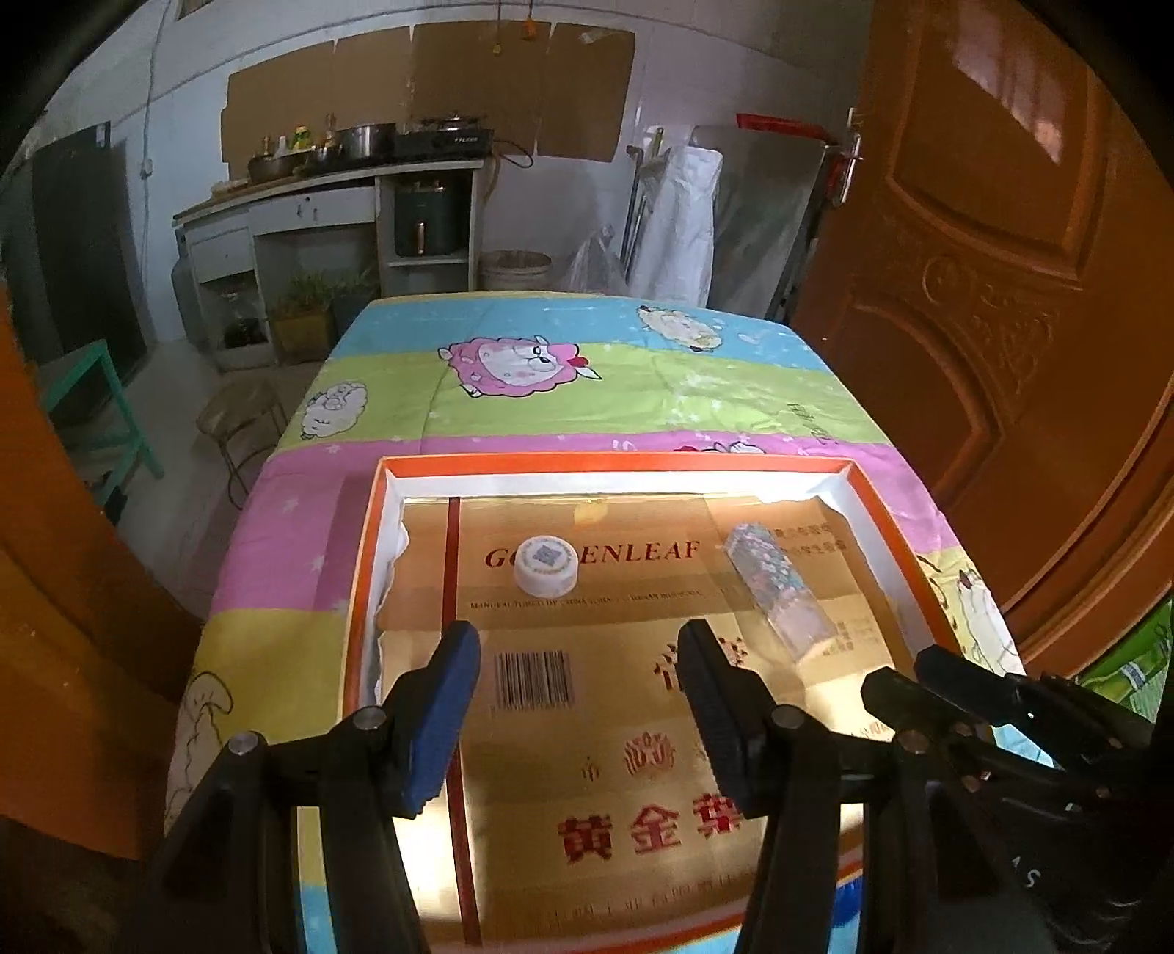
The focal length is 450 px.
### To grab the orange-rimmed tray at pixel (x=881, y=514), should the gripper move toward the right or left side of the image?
right

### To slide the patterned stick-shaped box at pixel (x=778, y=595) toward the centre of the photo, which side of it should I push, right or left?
right

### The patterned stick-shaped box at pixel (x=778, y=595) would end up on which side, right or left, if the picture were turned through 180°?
left

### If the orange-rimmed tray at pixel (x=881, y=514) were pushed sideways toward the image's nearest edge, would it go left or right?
right

